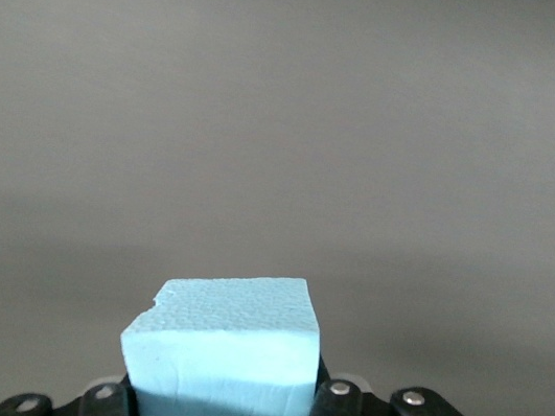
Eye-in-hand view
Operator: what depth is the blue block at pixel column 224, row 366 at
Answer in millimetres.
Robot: 135
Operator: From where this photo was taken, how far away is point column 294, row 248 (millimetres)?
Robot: 386
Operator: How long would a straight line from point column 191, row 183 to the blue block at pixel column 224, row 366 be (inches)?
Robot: 10.2
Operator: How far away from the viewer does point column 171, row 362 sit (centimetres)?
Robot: 13.3
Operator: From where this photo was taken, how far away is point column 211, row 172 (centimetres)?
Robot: 37.4
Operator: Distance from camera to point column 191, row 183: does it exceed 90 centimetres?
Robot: No
